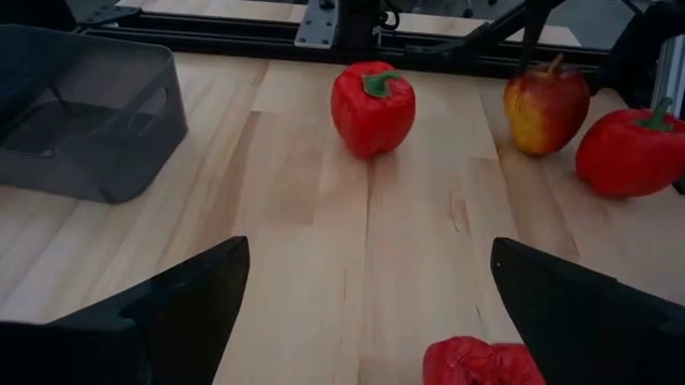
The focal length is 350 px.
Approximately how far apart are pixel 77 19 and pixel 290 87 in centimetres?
32.5

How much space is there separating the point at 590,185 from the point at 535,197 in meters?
0.059

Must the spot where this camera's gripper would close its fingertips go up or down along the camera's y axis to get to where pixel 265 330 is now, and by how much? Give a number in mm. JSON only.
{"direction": "down", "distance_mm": 75}

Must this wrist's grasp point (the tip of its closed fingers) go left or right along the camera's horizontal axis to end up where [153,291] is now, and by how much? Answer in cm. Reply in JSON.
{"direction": "left", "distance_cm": 4.8}

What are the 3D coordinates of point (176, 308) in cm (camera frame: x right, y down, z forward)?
(-3.3, 2.2, 6.8)

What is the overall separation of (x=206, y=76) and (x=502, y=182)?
0.372 metres

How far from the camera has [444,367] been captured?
0.561 feet

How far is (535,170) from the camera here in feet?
1.171

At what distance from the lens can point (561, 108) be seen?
0.331 m

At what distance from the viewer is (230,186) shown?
32.4 cm

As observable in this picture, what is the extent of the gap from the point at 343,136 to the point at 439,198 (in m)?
0.110

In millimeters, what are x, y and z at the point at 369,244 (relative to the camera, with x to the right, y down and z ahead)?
(21, 41, 291)

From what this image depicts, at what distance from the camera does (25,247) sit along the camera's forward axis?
0.273 meters

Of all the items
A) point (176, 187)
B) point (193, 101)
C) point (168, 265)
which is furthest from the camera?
point (193, 101)

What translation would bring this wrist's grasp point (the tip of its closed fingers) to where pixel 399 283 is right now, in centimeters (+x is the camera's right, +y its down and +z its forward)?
(3.3, 4.9, 16.0)

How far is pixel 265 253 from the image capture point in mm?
281

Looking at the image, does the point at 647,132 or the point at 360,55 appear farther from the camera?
the point at 360,55

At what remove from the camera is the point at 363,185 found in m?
0.333

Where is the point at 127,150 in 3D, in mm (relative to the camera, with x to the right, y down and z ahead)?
(-179, -38, 284)

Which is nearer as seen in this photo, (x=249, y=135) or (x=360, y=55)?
(x=249, y=135)

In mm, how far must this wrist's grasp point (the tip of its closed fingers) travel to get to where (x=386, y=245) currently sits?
185

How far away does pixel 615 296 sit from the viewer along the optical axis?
68 millimetres

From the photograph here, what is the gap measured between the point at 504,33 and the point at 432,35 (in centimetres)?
10.3

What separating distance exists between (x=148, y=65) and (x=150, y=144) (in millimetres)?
94

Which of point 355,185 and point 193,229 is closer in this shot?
point 193,229

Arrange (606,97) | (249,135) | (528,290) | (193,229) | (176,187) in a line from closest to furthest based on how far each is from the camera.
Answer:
1. (528,290)
2. (193,229)
3. (176,187)
4. (249,135)
5. (606,97)

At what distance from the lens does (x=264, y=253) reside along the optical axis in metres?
0.281
